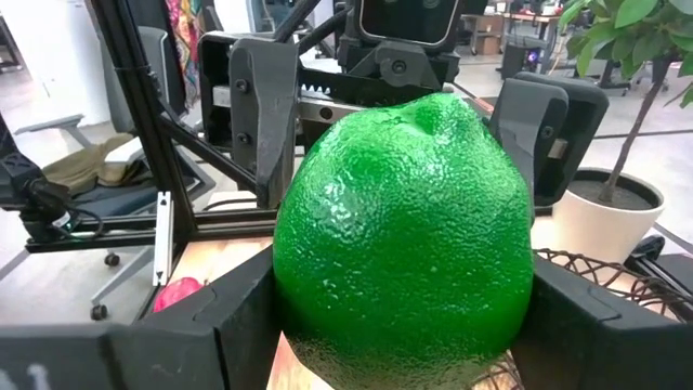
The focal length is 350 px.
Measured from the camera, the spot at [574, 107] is 15.6 centimeters away.
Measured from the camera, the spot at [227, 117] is 17.7 centimeters away.
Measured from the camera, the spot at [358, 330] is 7.4 centimeters away.
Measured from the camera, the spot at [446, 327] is 7.2 centimeters away.
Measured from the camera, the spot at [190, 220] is 62.4 centimeters away.
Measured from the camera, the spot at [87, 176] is 140.4 centimeters away.
